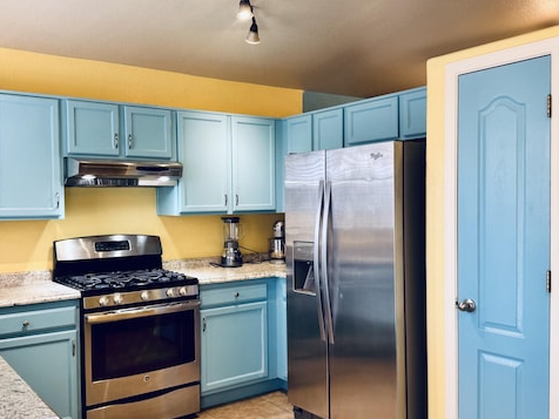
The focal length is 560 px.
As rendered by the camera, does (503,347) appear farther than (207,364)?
No

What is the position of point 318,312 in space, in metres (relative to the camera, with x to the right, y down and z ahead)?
(0.23, 0.60, 3.29)

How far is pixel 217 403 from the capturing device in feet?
12.8

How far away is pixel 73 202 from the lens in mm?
3805

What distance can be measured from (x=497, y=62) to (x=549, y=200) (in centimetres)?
66

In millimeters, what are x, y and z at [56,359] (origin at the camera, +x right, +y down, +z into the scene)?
(-1265, 854, 3164)

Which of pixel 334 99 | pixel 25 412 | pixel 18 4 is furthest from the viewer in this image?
pixel 334 99

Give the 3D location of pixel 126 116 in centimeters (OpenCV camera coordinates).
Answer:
(-100, -61, 369)

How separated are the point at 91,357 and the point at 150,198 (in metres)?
1.32

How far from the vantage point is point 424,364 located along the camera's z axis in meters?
3.03

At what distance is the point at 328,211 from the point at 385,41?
4.05 feet

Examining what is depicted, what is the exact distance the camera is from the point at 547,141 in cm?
240

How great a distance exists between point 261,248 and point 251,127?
109 cm

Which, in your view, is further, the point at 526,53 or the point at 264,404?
the point at 264,404

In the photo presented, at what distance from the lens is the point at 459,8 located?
10.1 feet

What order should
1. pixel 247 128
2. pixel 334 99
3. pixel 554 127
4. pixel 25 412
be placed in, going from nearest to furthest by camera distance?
pixel 25 412 → pixel 554 127 → pixel 247 128 → pixel 334 99

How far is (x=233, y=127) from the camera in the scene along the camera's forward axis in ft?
13.9

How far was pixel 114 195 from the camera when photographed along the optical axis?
398 centimetres

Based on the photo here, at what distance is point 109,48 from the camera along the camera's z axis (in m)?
3.64

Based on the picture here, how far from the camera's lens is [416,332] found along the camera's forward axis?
9.80 feet

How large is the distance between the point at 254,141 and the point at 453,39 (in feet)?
5.22

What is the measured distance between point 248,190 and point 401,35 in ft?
5.14
